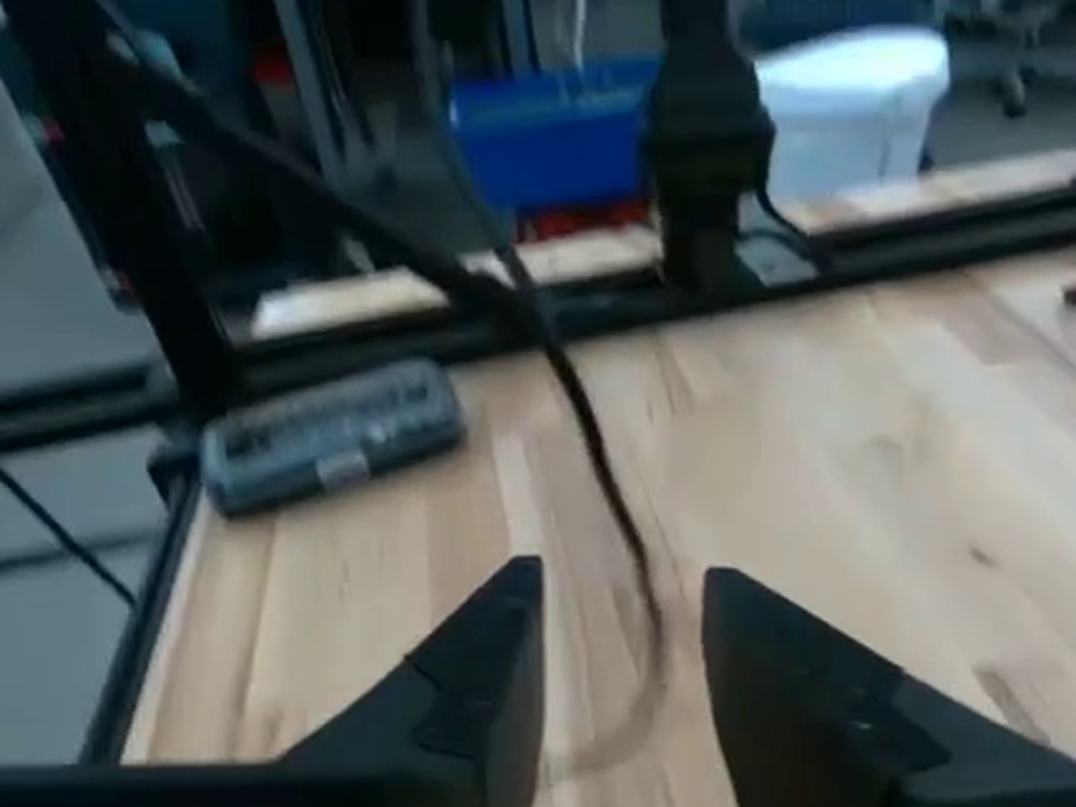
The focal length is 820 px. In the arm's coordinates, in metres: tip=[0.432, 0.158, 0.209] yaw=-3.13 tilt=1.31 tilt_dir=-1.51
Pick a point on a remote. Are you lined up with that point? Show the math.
Remote: at (292, 448)
Going straight down, the gripper lands: below the picture
Offset right in the picture ≈ -0.196 m
Offset up in the picture ≈ 0.308 m
Picture right, in the arm's axes = (cos(yaw), sin(yaw)) = (cos(-3.13), sin(-3.13)) = (-1.000, -0.012)
Picture up, in the arm's axes = (-sin(yaw), cos(yaw)) = (0.012, -1.000)
Move = offset right × picture right + offset up × picture up = -0.196 × (-1.000, -0.012) + 0.308 × (0.012, -1.000) = (0.200, -0.306) m
Target = tip + move = (0.432, 0.158) + (0.200, -0.306) = (0.632, -0.148) m
Length of the move = √(0.200² + (-0.306)²) = 0.366 m
Lined up (within 0.02 m)? 0.366 ≥ 0.02, so no
